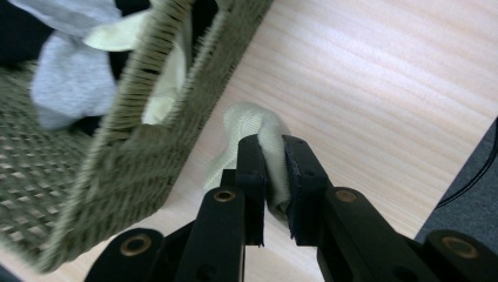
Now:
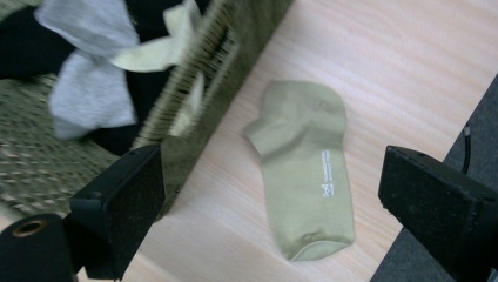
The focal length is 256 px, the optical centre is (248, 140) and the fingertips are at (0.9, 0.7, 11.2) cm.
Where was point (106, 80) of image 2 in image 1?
[88, 64]
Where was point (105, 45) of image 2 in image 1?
[82, 23]
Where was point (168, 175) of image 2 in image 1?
[152, 168]
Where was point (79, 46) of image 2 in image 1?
[53, 26]
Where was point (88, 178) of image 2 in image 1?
[76, 170]
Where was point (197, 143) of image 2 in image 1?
[187, 131]
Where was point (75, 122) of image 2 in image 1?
[59, 111]
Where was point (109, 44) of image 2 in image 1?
[88, 22]
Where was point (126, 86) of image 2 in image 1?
[110, 69]
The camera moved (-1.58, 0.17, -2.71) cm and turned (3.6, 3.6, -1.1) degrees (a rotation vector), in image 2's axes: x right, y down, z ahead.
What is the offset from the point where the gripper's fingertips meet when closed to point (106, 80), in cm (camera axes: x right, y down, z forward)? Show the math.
In image 1: (88, 64)
Lens distortion: small
Without the rotation = (88, 64) rotated by (-3.6, -3.6, 1.1) degrees = (69, 75)
Shift in x = 69 − 106 = -37 px
Pixels from centre = 69 − 248 = -179 px
Depth = (focal length × move right − pixels from centre × move ahead) / shift = (256 × (-1.58) − (-179) × (-2.71)) / (-37) = (-404.48 − 485.09) / (-37) = -889.57 / (-37) = 24.0 cm
Right of the camera = (x − centre x) × depth / focal length = (106 − 248) × 24.0 / 256 = -13.3 cm
Down from the camera = (y − centre y) × depth / focal length = (80 − 140) × 24.0 / 256 = -5.6 cm
Offset = (right, down, depth) − fingertips = (-13.3, -5.6, 24.0) − (0.9, 0.7, 11.2) = (-14.2, -6.3, 12.8) cm
Between the fingers? no
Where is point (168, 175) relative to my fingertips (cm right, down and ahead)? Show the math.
In image 1: (152, 168)
Lens distortion: small
Without the rotation = (152, 168) rotated by (-3.6, -3.6, 1.1) degrees = (132, 183)
Shift in x = 132 − 168 = -36 px
Pixels from centre = 132 − 248 = -116 px
Depth = (focal length × move right − pixels from centre × move ahead) / shift = (256 × (-1.58) − (-116) × (-2.71)) / (-36) = (-404.48 − 314.36) / (-36) = -718.84 / (-36) = 20.0 cm
Right of the camera = (x − centre x) × depth / focal length = (168 − 248) × 20.0 / 256 = -6.2 cm
Down from the camera = (y − centre y) × depth / focal length = (175 − 140) × 20.0 / 256 = 2.7 cm
Offset = (right, down, depth) − fingertips = (-6.2, 2.7, 20.0) − (0.9, 0.7, 11.2) = (-7.1, 2.0, 8.8) cm
Between the fingers? no
